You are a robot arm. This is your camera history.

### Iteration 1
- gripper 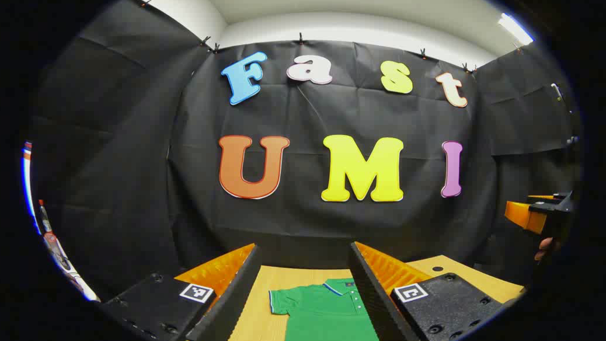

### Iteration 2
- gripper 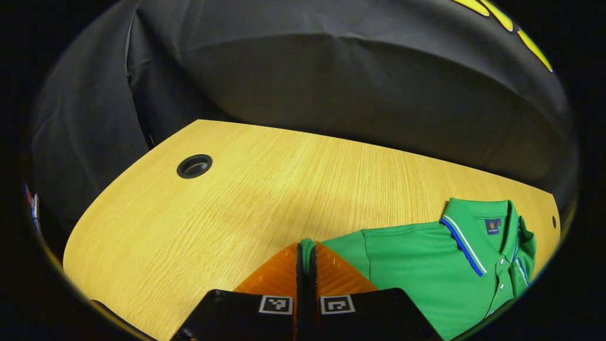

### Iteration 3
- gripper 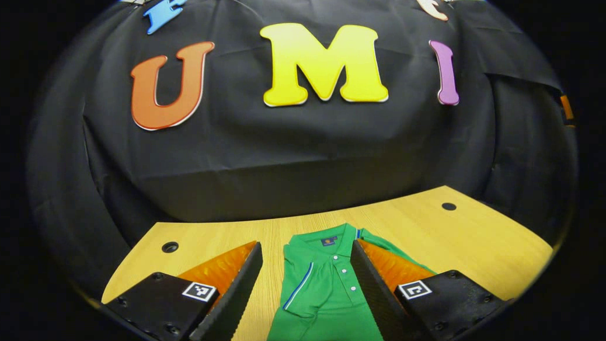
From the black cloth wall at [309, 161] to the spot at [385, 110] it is twenty-eight centimetres.
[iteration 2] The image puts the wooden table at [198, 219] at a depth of fifteen centimetres.
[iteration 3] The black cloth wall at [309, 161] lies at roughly fifty centimetres from the camera.
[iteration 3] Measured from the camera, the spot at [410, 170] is fifty-five centimetres away.
